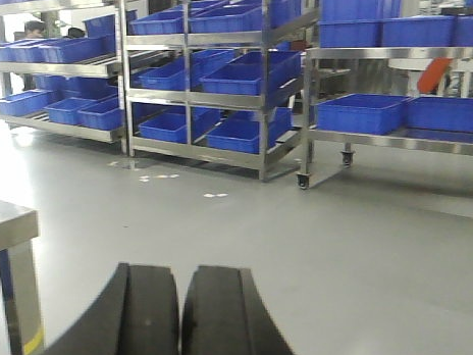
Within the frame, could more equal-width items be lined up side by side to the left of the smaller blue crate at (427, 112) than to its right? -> Yes.
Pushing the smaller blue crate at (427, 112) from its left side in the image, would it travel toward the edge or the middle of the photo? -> The edge.
